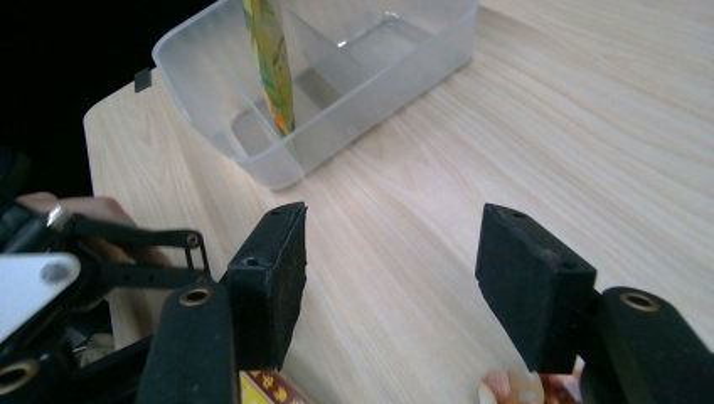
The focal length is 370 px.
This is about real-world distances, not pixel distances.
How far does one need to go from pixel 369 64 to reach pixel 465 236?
0.674 feet

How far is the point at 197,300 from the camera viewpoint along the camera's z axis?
0.067 meters

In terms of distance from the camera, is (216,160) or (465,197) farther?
(216,160)

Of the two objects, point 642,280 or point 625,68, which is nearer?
point 642,280

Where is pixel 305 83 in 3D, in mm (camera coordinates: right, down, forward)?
(-50, -118, 363)

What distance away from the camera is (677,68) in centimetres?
25.4

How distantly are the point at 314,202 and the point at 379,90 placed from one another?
0.097 m

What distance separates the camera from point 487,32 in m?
0.331

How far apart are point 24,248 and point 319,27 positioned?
299 millimetres

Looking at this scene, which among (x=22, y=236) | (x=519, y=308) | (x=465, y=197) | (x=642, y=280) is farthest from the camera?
(x=465, y=197)

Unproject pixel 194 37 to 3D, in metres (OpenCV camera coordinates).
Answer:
(-0.136, -0.138, 0.307)

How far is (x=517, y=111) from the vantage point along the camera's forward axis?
0.272m

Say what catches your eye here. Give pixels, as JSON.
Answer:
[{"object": "clear plastic container", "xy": [337, 110]}]

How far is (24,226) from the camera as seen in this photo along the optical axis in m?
0.158

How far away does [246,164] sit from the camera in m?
0.251

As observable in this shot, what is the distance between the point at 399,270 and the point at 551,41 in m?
0.234

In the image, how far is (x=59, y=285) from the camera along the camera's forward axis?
6.06 inches

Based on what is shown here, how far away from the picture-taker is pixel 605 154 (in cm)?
23.4
